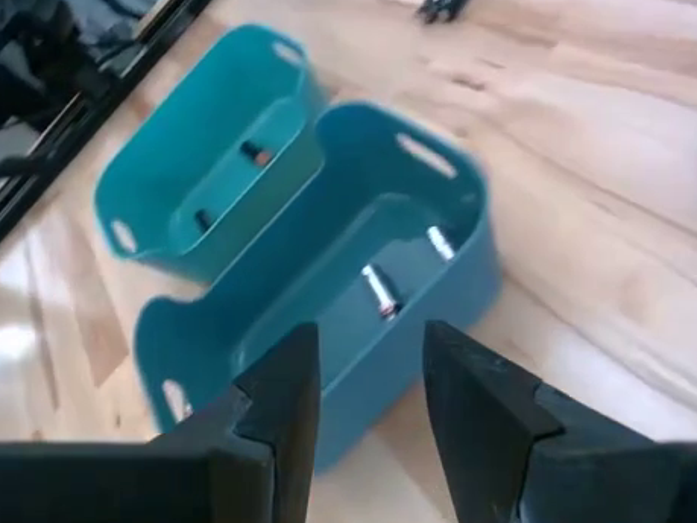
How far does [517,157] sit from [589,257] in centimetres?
8.3

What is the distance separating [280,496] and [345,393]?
152 millimetres

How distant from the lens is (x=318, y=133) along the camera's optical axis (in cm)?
30.7

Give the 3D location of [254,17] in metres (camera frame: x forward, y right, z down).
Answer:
(0.587, -0.114, -0.295)

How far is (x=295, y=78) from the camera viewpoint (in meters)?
0.42

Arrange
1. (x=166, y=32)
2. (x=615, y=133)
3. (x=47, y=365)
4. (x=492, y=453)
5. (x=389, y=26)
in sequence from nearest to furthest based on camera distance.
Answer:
(x=492, y=453)
(x=615, y=133)
(x=389, y=26)
(x=47, y=365)
(x=166, y=32)

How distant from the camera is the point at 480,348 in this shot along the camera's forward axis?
9.2cm

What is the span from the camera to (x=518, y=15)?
36.4 centimetres

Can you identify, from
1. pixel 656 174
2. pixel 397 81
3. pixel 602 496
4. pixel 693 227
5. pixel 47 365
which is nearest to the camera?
pixel 602 496

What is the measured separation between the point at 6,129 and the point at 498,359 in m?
1.14

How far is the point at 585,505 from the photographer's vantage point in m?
0.06

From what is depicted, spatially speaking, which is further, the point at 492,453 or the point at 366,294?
the point at 366,294

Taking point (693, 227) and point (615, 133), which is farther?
point (615, 133)

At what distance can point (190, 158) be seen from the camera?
1.500 ft

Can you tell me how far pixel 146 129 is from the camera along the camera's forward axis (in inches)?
16.82

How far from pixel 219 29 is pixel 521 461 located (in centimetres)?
67.3

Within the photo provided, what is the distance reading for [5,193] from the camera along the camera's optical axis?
2.281 feet

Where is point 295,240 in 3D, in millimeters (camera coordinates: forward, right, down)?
(333, -36, -14)

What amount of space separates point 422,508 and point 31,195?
27.49 inches

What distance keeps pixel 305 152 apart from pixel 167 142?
154 mm

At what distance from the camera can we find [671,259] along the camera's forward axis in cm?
24.3

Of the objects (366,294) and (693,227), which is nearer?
(693,227)

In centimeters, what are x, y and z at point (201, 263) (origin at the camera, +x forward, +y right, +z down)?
(37.0, -11.3, 0.2)
